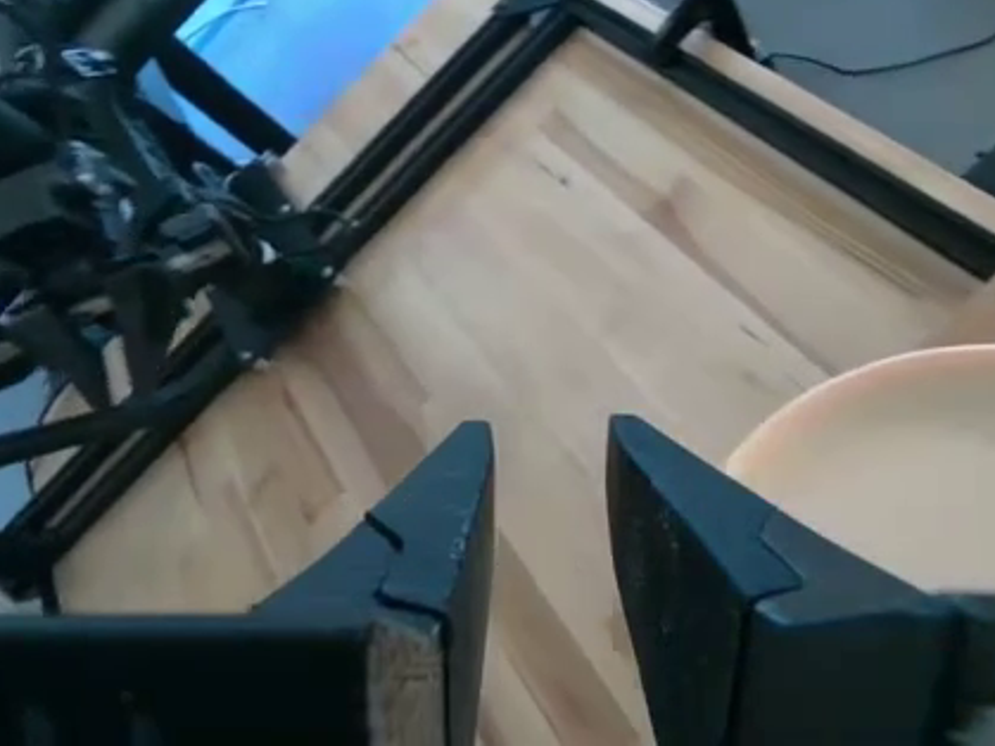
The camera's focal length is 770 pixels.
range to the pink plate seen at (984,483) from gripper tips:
208 millimeters
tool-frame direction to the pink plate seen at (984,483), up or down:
down
